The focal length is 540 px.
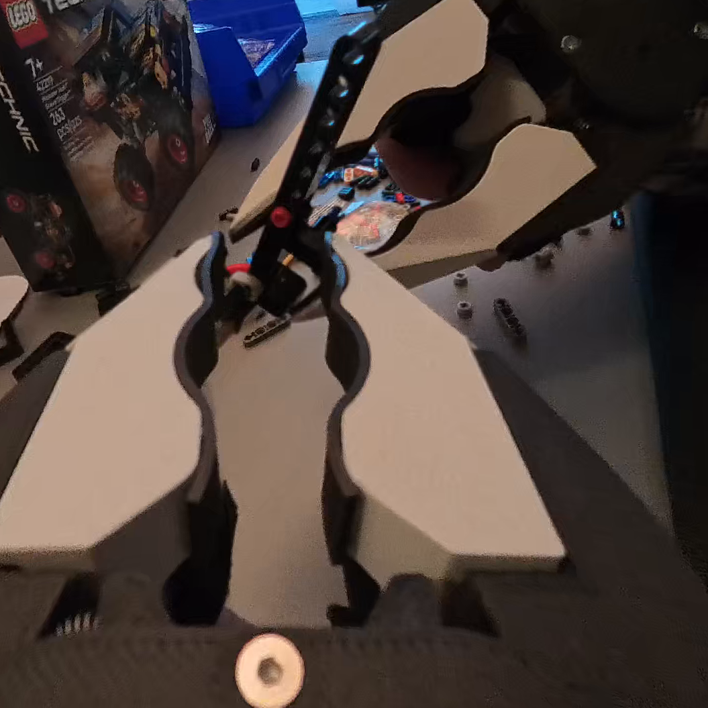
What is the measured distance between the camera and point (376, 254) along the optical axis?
0.525ft

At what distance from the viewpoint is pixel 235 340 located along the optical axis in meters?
0.311

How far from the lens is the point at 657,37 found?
0.169 m

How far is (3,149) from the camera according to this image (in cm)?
28.6

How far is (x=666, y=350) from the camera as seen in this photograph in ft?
0.845

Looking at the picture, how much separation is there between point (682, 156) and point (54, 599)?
0.988ft

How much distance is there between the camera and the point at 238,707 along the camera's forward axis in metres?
0.050

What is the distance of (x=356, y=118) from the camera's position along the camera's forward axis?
15.5 centimetres

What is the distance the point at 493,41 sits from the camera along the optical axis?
174 mm

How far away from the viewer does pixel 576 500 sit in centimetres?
7.6

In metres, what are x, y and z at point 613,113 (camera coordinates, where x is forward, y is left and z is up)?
(0.170, -0.075, 0.075)

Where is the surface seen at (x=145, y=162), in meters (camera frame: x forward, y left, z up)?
(0.382, 0.165, 0.152)

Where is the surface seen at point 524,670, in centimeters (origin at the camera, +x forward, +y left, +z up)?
(5.6, -1.4, -2.8)
